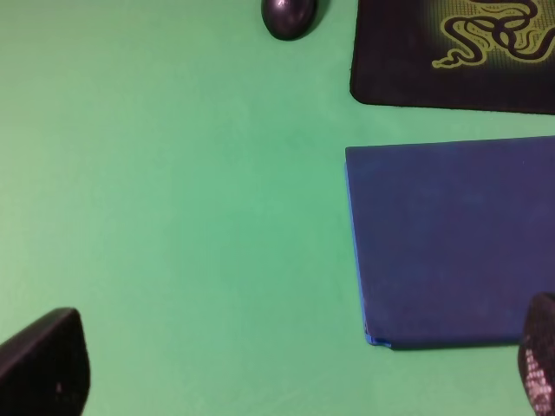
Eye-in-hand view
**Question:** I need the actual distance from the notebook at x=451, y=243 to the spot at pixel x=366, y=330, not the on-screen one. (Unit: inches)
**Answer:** 3.5

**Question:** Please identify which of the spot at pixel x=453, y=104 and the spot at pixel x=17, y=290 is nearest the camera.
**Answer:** spot at pixel x=17, y=290

